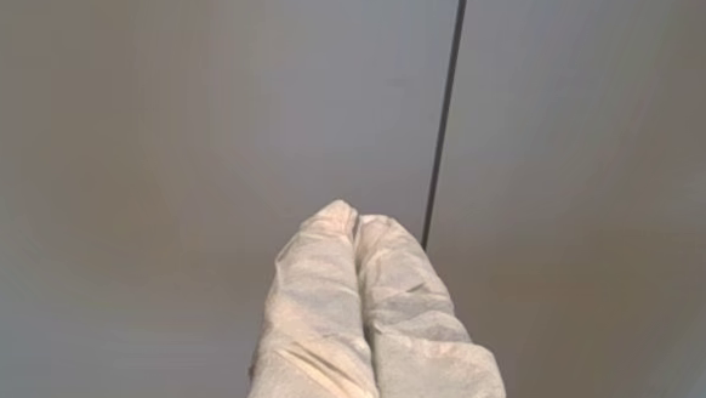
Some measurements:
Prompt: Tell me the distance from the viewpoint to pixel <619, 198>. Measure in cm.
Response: 49.6 centimeters

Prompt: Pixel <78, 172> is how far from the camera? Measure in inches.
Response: 19.8 inches

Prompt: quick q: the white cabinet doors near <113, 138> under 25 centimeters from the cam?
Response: No

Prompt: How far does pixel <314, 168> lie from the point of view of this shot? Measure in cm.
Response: 48.7 centimeters

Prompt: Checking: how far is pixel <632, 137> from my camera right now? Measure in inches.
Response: 18.4 inches

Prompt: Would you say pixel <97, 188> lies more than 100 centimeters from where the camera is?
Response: No

